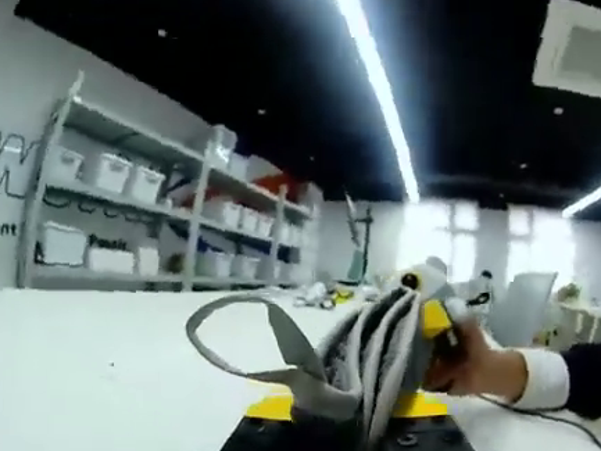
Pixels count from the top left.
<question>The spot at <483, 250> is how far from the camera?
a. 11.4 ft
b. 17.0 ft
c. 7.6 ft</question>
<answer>b.</answer>
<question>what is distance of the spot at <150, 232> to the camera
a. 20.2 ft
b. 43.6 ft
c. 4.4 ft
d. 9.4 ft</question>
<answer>d.</answer>
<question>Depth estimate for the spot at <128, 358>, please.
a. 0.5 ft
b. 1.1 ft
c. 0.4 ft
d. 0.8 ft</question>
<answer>b.</answer>
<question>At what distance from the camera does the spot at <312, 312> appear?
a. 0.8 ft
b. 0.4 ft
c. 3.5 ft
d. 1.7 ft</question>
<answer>c.</answer>
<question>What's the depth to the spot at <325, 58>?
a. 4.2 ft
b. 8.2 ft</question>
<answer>b.</answer>
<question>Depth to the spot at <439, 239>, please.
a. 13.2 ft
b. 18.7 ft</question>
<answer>b.</answer>
